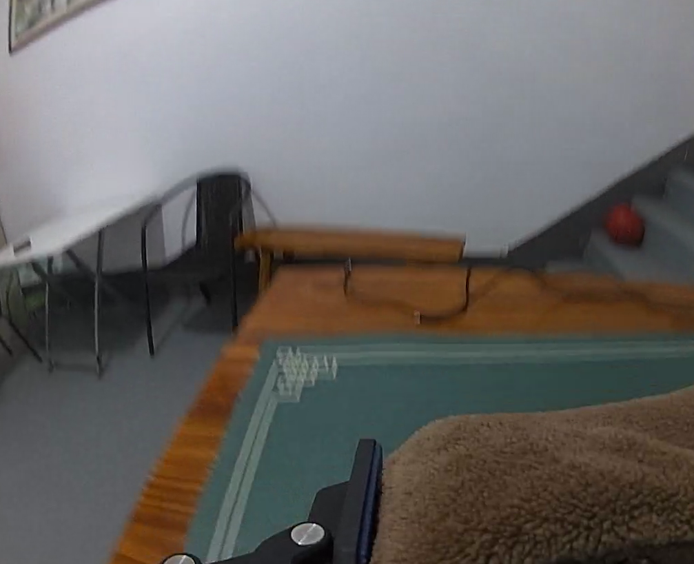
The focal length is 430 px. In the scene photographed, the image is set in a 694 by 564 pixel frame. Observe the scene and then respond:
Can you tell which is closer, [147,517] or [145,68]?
[147,517]

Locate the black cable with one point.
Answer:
[440, 316]

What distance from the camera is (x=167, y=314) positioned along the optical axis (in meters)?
2.276

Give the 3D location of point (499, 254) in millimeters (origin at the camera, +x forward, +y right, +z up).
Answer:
(1958, 730, 145)

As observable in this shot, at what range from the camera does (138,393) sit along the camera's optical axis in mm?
1684

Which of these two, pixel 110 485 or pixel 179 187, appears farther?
pixel 179 187

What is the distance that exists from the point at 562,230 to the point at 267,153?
144.9 centimetres

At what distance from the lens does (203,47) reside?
1.731m

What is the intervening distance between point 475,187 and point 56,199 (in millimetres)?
2428

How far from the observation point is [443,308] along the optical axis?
1.913ft

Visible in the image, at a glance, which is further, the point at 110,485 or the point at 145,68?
the point at 145,68

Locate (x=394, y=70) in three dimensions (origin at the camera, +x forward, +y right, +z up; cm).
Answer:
(168.6, 17.6, 93.2)

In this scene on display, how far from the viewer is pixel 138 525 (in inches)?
11.92

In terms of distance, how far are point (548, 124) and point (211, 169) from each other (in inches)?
62.70

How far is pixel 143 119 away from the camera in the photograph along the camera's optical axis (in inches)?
75.32

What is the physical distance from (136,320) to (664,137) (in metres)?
2.981

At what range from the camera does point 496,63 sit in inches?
63.06

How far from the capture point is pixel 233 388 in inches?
18.45

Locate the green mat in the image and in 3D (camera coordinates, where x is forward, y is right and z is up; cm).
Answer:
[304,425], at (39.8, -4.4, -13.9)
